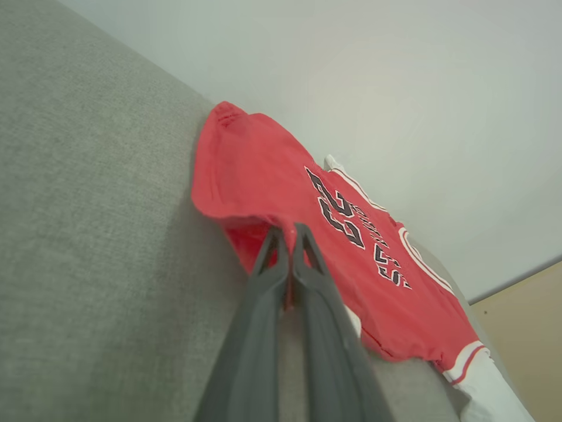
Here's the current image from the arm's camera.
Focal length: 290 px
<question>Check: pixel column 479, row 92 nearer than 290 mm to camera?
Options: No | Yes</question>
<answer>No</answer>
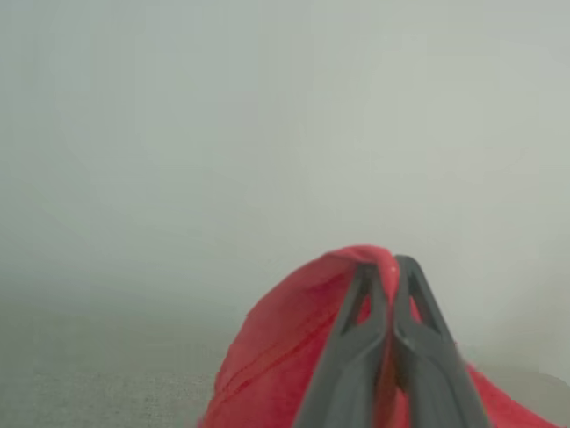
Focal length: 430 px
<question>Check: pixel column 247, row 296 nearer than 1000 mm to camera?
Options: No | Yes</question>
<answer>Yes</answer>
